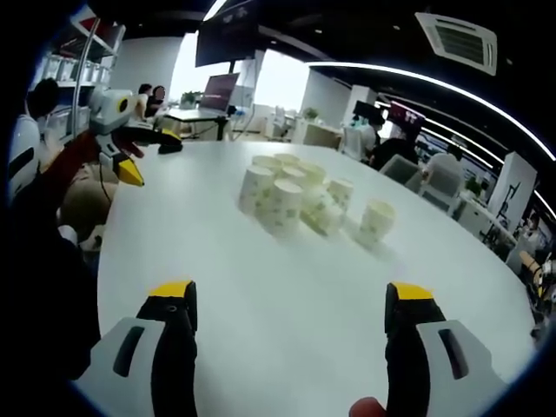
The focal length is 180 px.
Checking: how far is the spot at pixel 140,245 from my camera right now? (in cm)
21.0 centimeters
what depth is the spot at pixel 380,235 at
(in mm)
352 millimeters
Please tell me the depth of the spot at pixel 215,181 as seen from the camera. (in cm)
45.0 centimeters
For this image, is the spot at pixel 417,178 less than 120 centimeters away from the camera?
no
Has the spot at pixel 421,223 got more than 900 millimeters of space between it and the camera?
no
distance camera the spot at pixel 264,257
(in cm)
27.2 centimeters
